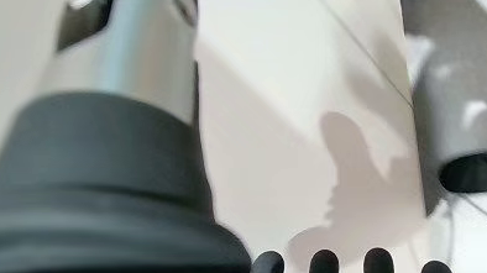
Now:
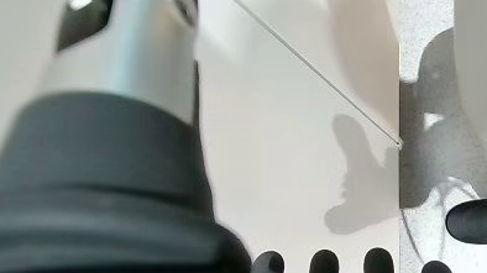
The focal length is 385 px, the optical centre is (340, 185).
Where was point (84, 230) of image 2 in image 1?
on the gripper
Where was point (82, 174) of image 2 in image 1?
on the gripper
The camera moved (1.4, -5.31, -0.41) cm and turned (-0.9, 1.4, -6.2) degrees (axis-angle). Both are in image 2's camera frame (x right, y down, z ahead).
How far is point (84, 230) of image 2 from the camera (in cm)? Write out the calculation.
Match in image 1: it moves with the camera, so can't triangulate
Estimated depth ≈ 5.0 cm
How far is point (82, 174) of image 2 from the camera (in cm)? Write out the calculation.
Match in image 1: it moves with the camera, so can't triangulate
Estimated depth ≈ 5.4 cm
